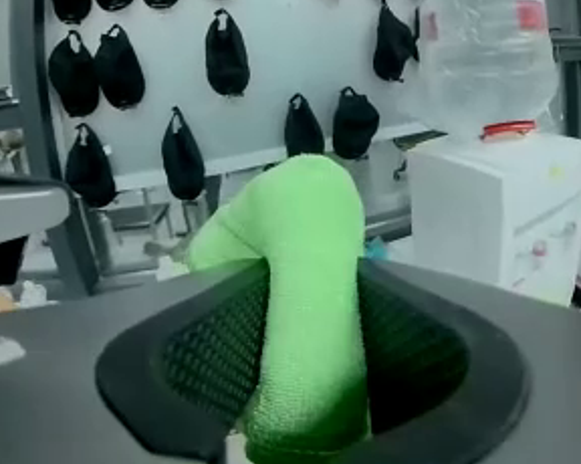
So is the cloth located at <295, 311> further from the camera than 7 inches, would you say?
No
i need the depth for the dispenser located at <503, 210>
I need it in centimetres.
42.5
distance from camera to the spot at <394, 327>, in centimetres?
9.4
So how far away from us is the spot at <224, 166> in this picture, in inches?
38.5
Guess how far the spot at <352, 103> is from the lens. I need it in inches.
35.9
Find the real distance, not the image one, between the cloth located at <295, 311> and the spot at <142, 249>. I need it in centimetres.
116.9
